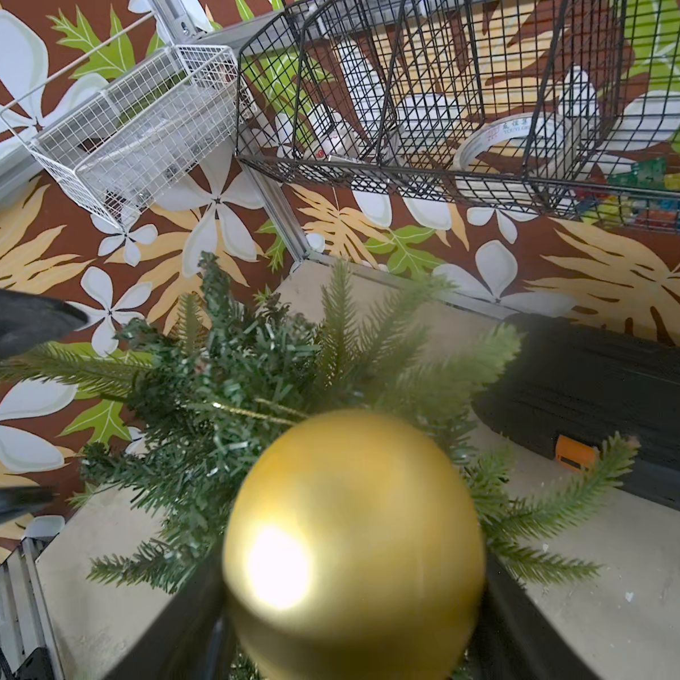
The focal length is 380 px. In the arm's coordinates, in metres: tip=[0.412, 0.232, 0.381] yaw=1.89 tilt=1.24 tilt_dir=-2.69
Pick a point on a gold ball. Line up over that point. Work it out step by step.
Gold ball: pixel (354, 542)
Going straight down, the gripper lands at: (350, 556)
Error right in the image ≈ 0.013 m
Error up in the image ≈ -0.006 m (measured parallel to the ground, though from here the point appears above the landing spot)
Image right, in the arm's axes = (cos(yaw), sin(yaw)) = (cos(1.89), sin(1.89)) = (-0.314, 0.949)
Image up, in the arm's axes = (-sin(yaw), cos(yaw)) = (-0.949, -0.314)
Move = error right × image right + error up × image up = 0.013 × (-0.314, 0.949) + (-0.006) × (-0.949, -0.314) = (0.002, 0.014) m
Target = tip + move = (0.412, 0.232) + (0.002, 0.014) = (0.414, 0.246) m
Distance to move = √(0.002² + 0.014²) = 0.014 m
Lined up before the move (within 0.02 m)? 0.014 < 0.02, so yes
